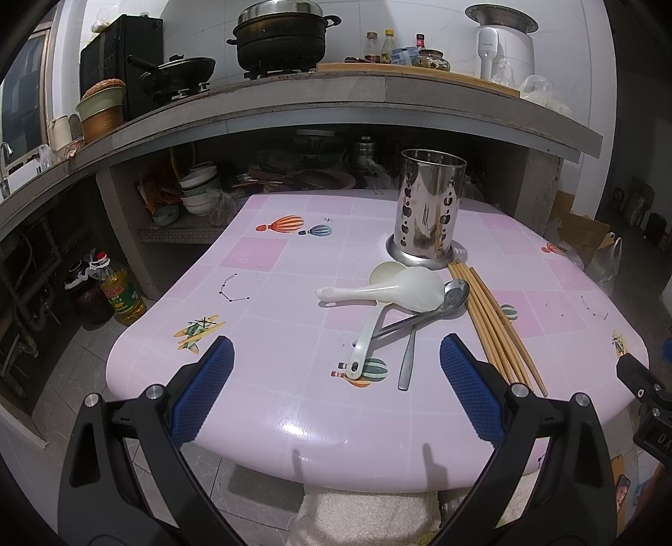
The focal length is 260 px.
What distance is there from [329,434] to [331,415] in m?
0.02

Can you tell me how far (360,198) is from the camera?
593mm

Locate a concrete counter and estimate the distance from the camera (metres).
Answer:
(336, 97), 0.441 metres

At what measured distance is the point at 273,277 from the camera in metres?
0.39

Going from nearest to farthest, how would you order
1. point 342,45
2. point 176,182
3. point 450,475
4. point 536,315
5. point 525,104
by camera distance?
point 450,475, point 536,315, point 525,104, point 342,45, point 176,182

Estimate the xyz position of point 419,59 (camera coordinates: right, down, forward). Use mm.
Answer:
(271, -687, 614)

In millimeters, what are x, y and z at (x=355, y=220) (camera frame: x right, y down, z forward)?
(37, -95, 525)

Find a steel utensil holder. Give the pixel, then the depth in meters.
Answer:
(429, 208), 0.346 meters

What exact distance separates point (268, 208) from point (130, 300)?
0.86 metres

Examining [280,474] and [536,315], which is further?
[536,315]

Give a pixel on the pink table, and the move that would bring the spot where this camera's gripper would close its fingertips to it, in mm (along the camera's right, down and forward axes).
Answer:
(269, 294), offset (-96, 4, 223)

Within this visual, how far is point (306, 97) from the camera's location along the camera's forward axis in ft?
1.46

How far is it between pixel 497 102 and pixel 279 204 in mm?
551

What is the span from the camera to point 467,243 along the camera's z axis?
1.493ft

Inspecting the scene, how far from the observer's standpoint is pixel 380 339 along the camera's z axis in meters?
0.29

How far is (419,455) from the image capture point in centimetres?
17.1

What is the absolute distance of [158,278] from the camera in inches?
38.66

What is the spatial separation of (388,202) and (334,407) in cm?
47.7

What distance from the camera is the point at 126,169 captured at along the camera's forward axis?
28.01 inches

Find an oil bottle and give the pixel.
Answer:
[120, 290]

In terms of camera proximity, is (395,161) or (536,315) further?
(395,161)
